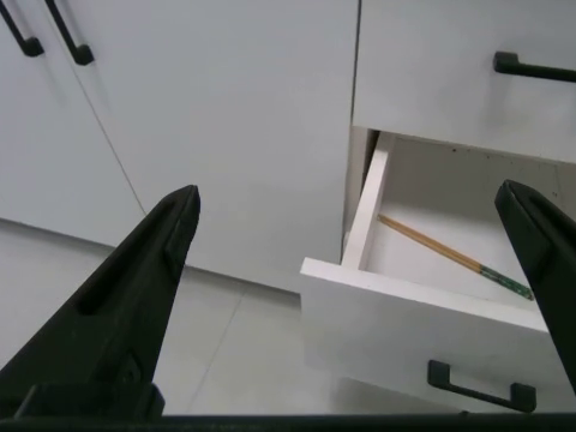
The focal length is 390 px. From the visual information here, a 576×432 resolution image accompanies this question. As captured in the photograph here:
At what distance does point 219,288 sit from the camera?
3.056 ft

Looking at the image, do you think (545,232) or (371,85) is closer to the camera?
(545,232)

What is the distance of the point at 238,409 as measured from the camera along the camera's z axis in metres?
0.765

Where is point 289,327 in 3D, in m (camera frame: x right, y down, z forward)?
(0.004, 0.243, 0.857)

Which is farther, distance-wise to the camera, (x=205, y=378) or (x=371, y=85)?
(x=205, y=378)

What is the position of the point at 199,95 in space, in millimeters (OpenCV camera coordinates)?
(-114, -156, 522)

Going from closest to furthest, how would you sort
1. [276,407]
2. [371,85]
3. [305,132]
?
1. [371,85]
2. [305,132]
3. [276,407]

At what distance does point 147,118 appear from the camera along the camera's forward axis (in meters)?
0.582

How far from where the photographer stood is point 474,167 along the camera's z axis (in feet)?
2.175

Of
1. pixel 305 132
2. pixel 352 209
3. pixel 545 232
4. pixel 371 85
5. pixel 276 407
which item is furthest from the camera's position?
pixel 276 407

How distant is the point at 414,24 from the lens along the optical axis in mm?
374

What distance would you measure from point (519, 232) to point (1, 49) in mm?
710

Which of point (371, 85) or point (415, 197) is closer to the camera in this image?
point (371, 85)

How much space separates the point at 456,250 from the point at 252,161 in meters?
0.326

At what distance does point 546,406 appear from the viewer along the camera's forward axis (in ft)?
1.235

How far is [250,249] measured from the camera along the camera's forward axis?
734mm

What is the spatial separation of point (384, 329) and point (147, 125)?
44.2 centimetres

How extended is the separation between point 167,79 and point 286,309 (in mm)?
549

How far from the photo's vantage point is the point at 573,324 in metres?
0.088

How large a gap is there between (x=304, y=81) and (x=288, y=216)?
9.36 inches

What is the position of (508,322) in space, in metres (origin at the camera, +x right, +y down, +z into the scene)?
(0.181, 0.087, 0.305)

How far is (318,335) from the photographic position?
1.397 ft

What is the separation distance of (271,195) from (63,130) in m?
0.360
